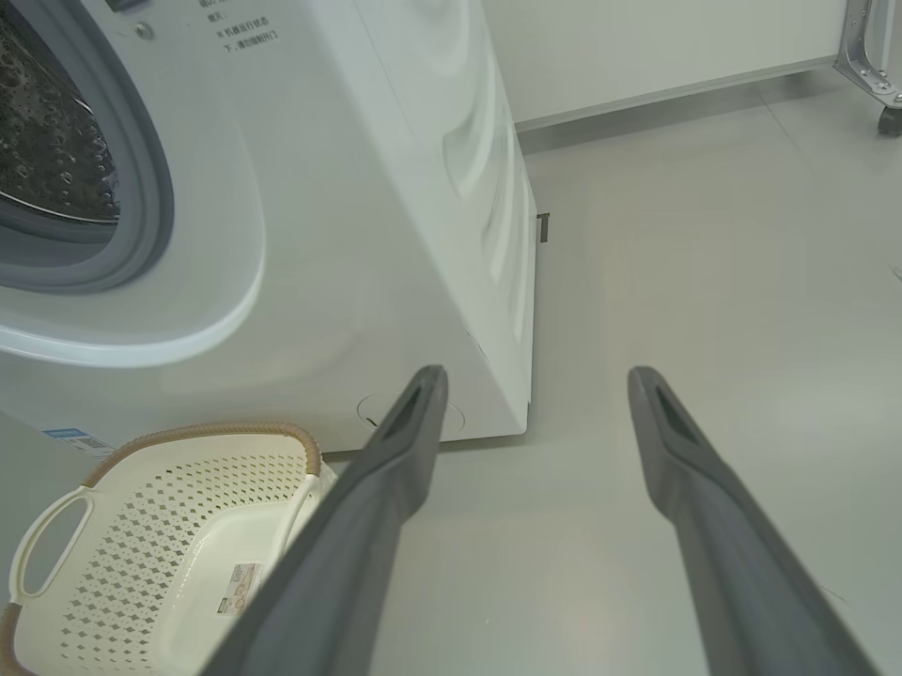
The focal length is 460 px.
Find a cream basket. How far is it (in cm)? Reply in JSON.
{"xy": [204, 496], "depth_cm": 54.3}
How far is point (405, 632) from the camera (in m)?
0.441
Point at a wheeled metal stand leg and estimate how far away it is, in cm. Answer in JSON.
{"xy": [855, 67], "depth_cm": 76.0}
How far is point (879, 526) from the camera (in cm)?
39.8
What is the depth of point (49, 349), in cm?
42.9
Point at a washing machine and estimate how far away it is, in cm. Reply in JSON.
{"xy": [229, 207], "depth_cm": 31.4}
